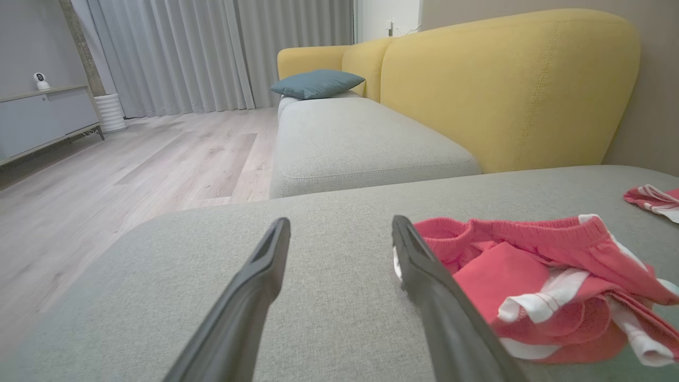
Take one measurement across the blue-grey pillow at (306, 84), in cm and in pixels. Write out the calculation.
True size: about 64.4 cm
Endpoints: (270, 88), (364, 80)
Size in the image = sqrt((364 - 270)^2 + (88 - 80)^2) = 94 px
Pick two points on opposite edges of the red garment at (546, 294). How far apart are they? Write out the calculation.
True size: about 10.7 cm
Endpoints: (546, 221), (546, 362)
Size in the image = 362 - 221 = 141 px
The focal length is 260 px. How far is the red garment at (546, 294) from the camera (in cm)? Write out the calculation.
Depth = focal length * true size / size in the image = 260 * 10.7 / 141 = 19.7 cm
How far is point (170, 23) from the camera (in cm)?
289.0
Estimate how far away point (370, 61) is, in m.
1.655
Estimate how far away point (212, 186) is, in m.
1.369
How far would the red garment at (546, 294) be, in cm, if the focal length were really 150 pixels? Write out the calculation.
Depth = focal length * true size / size in the image = 150 * 10.7 / 141 = 11.4 cm
